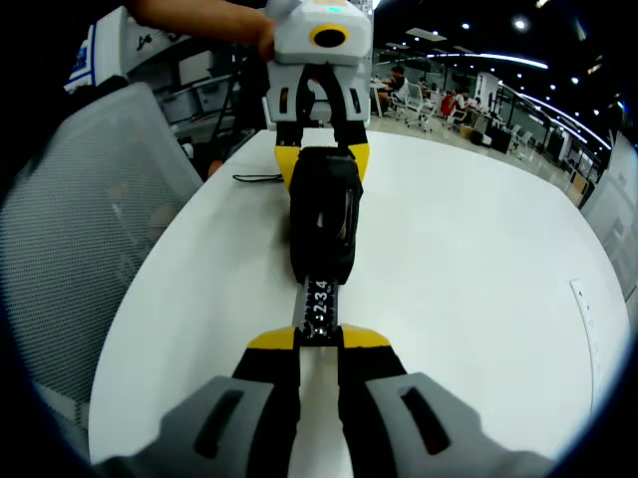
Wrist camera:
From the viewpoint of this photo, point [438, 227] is 21 centimeters away.
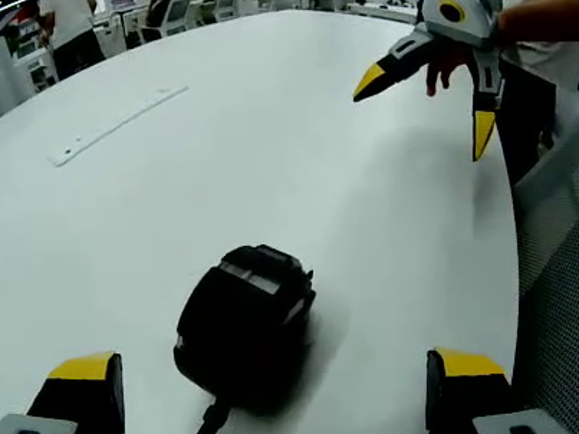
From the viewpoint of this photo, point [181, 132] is 39 centimeters away.
